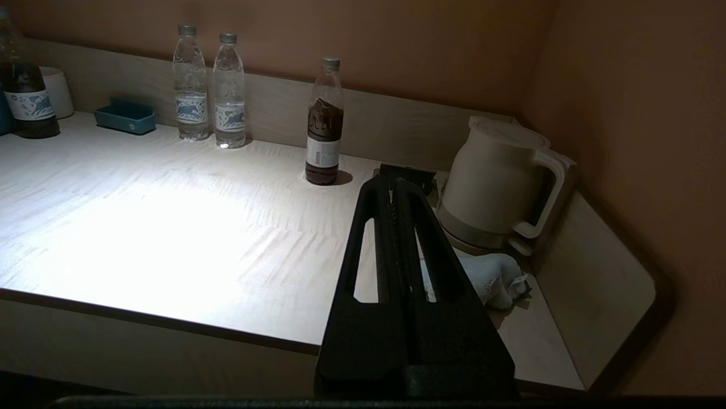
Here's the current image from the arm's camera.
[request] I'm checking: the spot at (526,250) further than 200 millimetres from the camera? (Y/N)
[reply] Y.
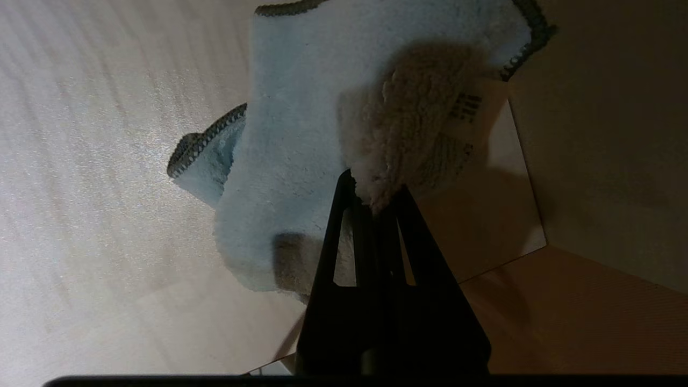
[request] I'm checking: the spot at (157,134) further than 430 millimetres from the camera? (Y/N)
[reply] N.
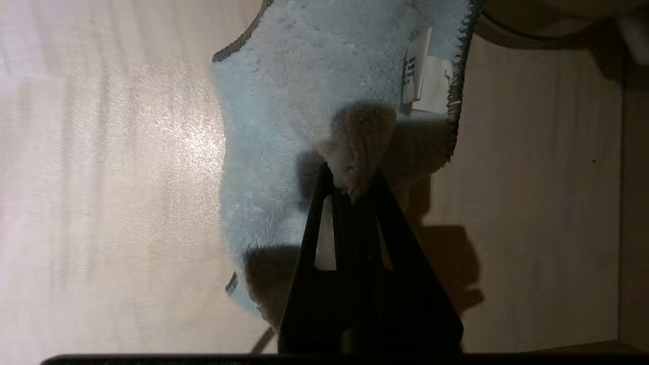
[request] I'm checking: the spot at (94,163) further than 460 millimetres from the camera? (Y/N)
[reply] N.
